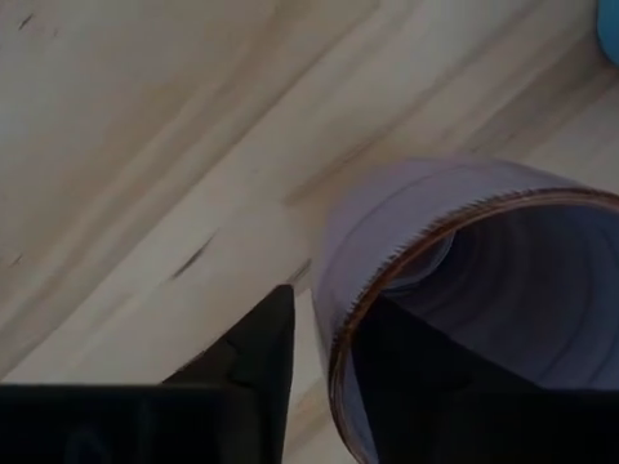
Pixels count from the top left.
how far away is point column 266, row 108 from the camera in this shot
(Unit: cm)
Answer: Roughly 17.0 cm
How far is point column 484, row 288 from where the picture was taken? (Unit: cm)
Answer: Roughly 17.9 cm
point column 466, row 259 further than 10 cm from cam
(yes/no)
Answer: Yes
